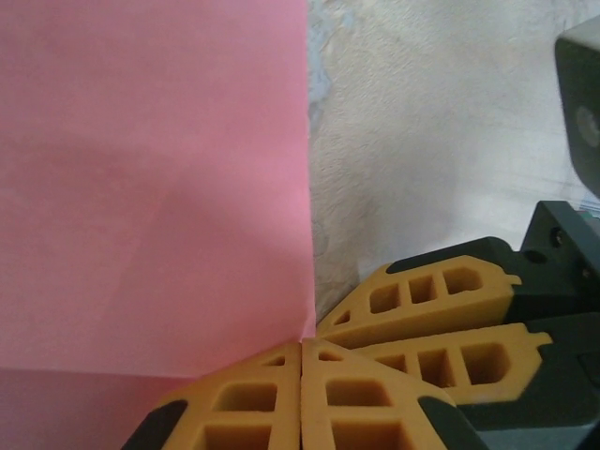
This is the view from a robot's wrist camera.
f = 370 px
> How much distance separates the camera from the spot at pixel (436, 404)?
About 6.1 cm
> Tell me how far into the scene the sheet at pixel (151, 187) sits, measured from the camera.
About 6.6 cm
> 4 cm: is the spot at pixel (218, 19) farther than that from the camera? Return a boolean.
True
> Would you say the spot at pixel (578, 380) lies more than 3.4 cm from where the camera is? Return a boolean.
True
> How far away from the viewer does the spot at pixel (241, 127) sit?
About 7.7 cm
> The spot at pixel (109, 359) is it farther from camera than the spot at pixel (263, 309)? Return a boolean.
False
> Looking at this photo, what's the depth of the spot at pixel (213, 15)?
About 6.5 cm
